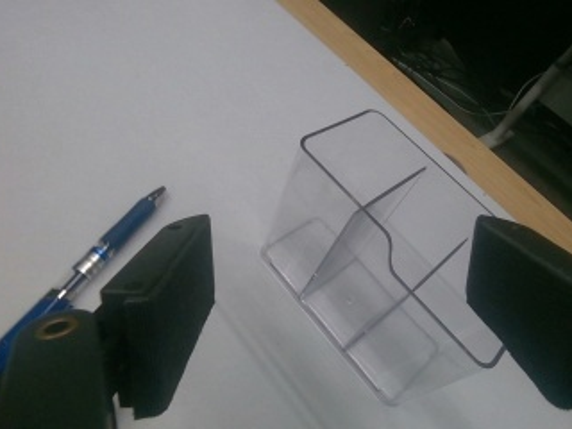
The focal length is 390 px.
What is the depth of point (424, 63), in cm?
193.7
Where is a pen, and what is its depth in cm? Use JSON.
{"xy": [54, 302], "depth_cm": 19.7}
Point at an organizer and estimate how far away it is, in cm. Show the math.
Pixel: (365, 251)
Opposite edges: (300, 148), (488, 367)
Size in pixels = √((488 - 300)² + (367 - 148)²) = 289 px
Physical size ≈ 12.1 cm
Distance from the camera = focal length × physical size / size in pixels = 390 × 12.1 / 289 = 16.3 cm
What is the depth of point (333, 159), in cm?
21.6
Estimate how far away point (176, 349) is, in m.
0.071
